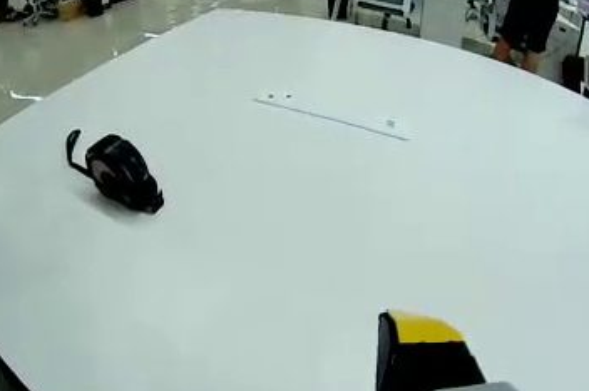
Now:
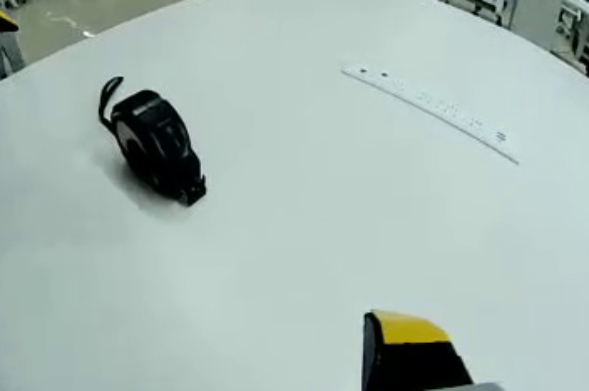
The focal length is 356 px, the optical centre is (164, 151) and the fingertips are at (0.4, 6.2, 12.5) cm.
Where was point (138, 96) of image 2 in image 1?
[104, 139]
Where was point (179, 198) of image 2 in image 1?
[145, 210]
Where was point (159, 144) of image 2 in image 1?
[128, 171]
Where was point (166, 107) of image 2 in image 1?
[127, 145]
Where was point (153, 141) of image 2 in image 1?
[122, 170]
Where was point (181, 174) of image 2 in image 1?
[144, 192]
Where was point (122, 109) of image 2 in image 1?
[95, 150]
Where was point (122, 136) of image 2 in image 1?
[97, 170]
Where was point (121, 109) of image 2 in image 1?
[94, 151]
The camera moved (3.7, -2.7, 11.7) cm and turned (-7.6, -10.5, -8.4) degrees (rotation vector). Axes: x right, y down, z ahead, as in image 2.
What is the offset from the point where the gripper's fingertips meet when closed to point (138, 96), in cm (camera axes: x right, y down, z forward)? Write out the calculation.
In image 1: (104, 139)
Lens distortion: small
Without the rotation = (104, 139) rotated by (7.6, 10.5, 8.4) degrees = (175, 88)
Parallax in x = 175 − 138 = 37 px
Pixels from centre = 175 − 164 = 11 px
Depth = (focal length × move right − pixels from centre × move ahead) / parallax = (356 × 3.7 − 11 × 11.7) / 37 = (1317.2 − 128.7) / 37 = 1188.5 / 37 = 32.1 cm
Right of the camera = (x − centre x) × depth / focal length = (138 − 164) × 32.1 / 356 = -2.3 cm
Down from the camera = (y − centre y) × depth / focal length = (96 − 151) × 32.1 / 356 = -5.0 cm
From the fingertips = (right, down, depth) − fingertips = (-2.3, -5.0, 32.1) − (0.4, 6.2, 12.5) = (-2.7, -11.2, 19.6) cm
Would the fingertips close on that exact spot? no
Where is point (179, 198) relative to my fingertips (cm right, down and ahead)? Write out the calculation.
In image 1: (145, 210)
Lens distortion: small
Without the rotation = (145, 210) rotated by (7.6, 10.5, 8.4) degrees = (205, 164)
Parallax in y = 164 − 198 = -34 px
Pixels from centre = 164 − 151 = 13 px
Depth = (focal length × move down − pixels from centre × move ahead) / parallax = (356 × (-2.7) − 13 × 11.7) / (-34) = (-961.2 − 152.1) / (-34) = -1113.3 / (-34) = 32.7 cm
Right of the camera = (x − centre x) × depth / focal length = (179 − 164) × 32.7 / 356 = 1.4 cm
Down from the camera = (y − centre y) × depth / focal length = (198 − 151) × 32.7 / 356 = 4.3 cm
From the fingertips = (right, down, depth) − fingertips = (1.4, 4.3, 32.7) − (0.4, 6.2, 12.5) = (1.0, -1.9, 20.2) cm
Would the fingertips close on that exact spot? no
